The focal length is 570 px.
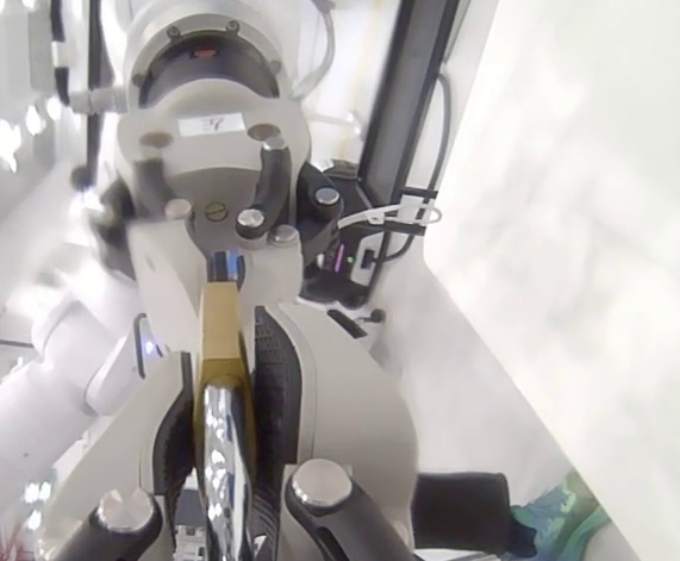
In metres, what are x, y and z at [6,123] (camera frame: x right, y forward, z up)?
(-3.101, 5.102, 1.497)

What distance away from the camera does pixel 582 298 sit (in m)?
0.343

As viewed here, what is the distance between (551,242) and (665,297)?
10.1 centimetres

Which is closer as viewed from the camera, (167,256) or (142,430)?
(142,430)

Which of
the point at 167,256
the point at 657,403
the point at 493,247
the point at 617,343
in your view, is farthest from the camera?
the point at 493,247

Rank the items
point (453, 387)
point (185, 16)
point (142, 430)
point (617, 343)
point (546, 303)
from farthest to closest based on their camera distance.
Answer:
point (453, 387), point (546, 303), point (617, 343), point (185, 16), point (142, 430)

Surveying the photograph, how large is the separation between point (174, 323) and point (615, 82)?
0.293 m

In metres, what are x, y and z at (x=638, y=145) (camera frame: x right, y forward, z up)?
(0.147, 0.321, 0.065)

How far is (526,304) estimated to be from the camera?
395mm

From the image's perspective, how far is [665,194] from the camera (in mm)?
298

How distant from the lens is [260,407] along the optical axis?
0.364 ft

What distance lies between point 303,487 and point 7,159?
6.091 metres

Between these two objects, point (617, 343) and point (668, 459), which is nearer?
point (668, 459)

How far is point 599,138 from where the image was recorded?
0.353 meters

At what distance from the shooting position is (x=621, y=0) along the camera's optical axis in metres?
0.352

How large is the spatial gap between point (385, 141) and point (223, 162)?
56.73 inches

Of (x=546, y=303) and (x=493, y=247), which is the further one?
(x=493, y=247)

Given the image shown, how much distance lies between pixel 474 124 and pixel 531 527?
2.750 feet

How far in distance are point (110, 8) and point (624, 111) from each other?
0.884 ft

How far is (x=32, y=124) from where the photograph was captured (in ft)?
17.332

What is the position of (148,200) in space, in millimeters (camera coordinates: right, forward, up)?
(-64, 187, 27)

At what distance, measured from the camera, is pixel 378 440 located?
103 millimetres

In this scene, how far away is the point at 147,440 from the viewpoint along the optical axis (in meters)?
0.091
